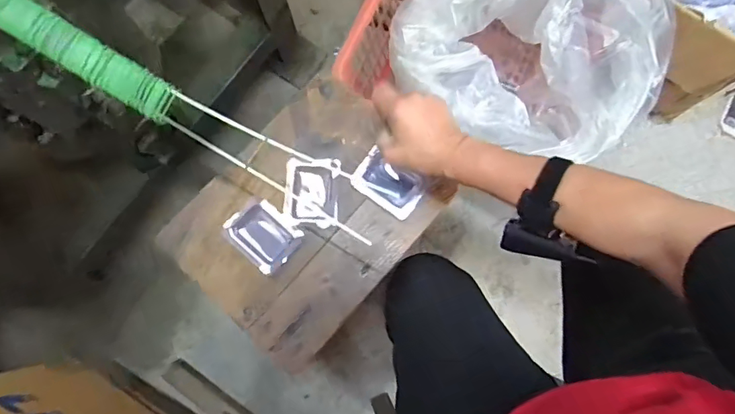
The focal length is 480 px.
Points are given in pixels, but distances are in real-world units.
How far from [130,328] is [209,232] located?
56.7 cm

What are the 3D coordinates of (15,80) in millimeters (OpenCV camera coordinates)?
(-408, -147, 569)

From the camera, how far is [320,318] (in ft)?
2.00

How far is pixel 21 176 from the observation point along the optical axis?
2.914 ft

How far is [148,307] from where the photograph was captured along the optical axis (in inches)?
41.74

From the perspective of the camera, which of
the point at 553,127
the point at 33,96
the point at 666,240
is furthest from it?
the point at 553,127

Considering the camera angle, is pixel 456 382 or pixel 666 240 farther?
pixel 456 382

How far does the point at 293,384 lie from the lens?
1.04 m

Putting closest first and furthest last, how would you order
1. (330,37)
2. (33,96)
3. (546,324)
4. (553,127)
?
1. (33,96)
2. (553,127)
3. (546,324)
4. (330,37)

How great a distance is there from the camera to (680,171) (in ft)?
4.08

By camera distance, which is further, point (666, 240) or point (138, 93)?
point (138, 93)

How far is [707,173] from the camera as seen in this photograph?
122.0cm

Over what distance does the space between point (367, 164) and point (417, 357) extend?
25.6 centimetres

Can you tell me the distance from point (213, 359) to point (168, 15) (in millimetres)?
833

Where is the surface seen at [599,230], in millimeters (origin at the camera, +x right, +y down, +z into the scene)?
(200, 20, 408)

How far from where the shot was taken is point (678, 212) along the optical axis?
375 millimetres

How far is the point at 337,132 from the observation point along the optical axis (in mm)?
618

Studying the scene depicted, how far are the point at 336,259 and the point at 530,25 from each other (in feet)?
1.58

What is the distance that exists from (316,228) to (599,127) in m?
0.42

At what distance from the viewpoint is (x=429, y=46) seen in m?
0.75

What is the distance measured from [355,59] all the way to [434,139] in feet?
1.24

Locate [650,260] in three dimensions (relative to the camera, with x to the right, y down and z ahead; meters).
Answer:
(0.231, 0.043, 0.387)

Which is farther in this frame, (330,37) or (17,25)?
(330,37)
